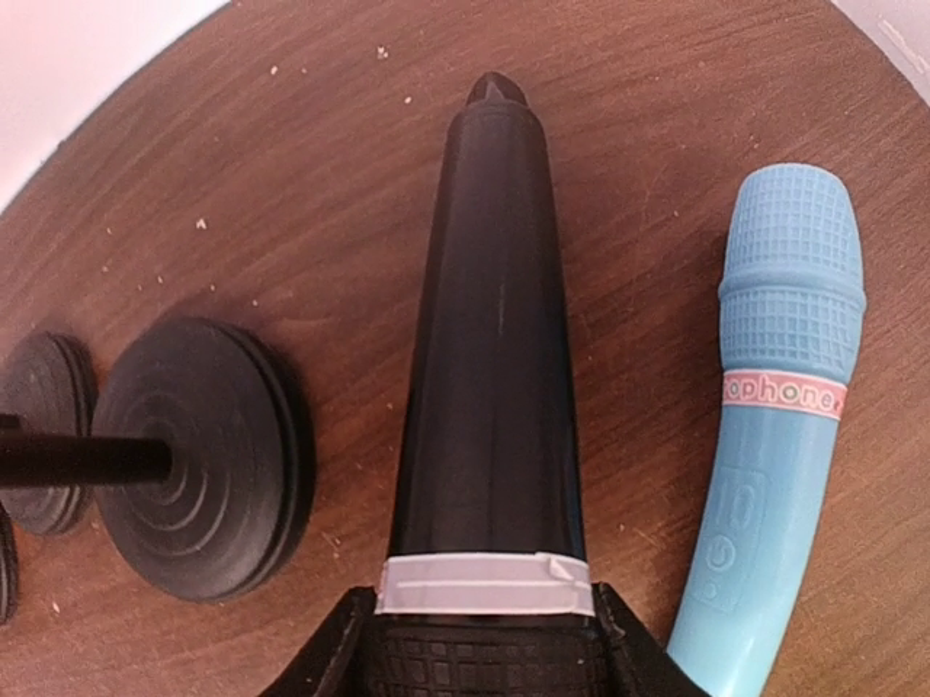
- If I poke the left side of the light-blue plastic microphone near (770, 392), as seen in the image, does it move closer to the black tapered microphone near (486, 334)?
(A) yes
(B) no
- B
- If a cover slid in from the right edge of the image, would the black tapered microphone near (486, 334) be hidden before or after the light-blue plastic microphone near (770, 392)?
(A) before
(B) after
- B
